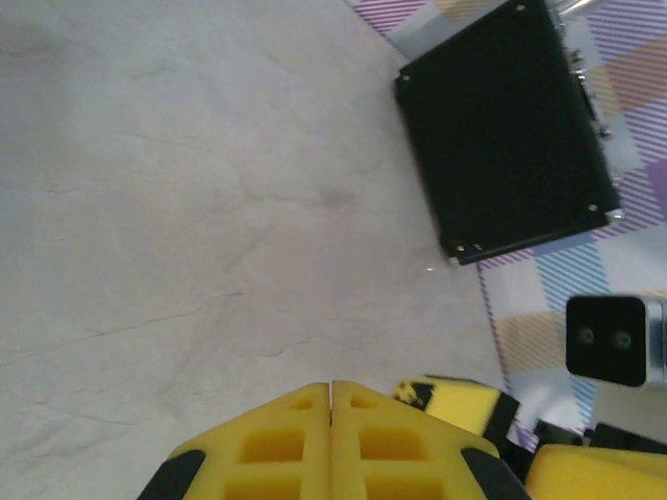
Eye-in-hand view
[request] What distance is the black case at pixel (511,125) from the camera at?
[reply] That's 49.8 centimetres.
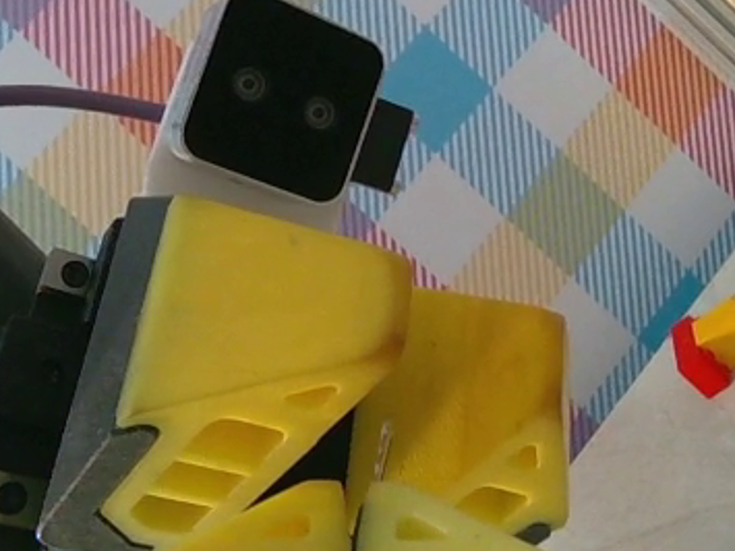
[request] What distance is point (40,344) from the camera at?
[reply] That's 15.4 centimetres.
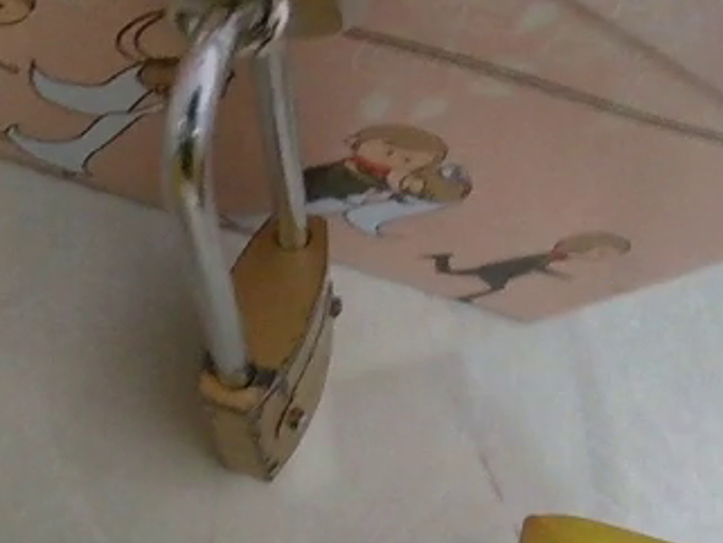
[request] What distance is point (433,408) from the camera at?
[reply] That's 16.3 centimetres.
